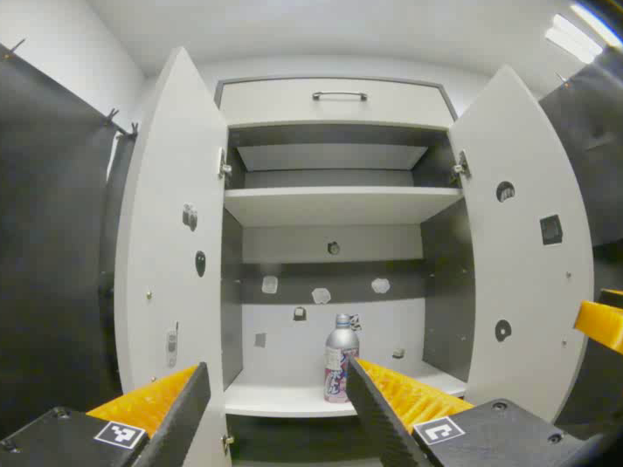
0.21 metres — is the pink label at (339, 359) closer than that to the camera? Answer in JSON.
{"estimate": false}

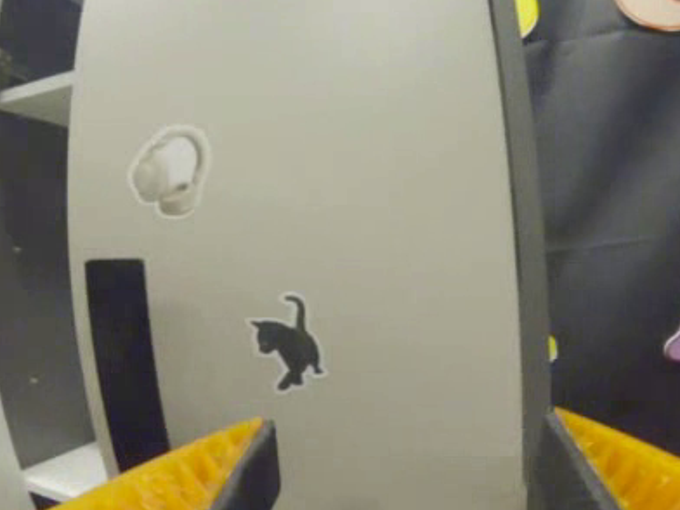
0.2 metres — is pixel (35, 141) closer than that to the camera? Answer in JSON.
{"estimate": false}

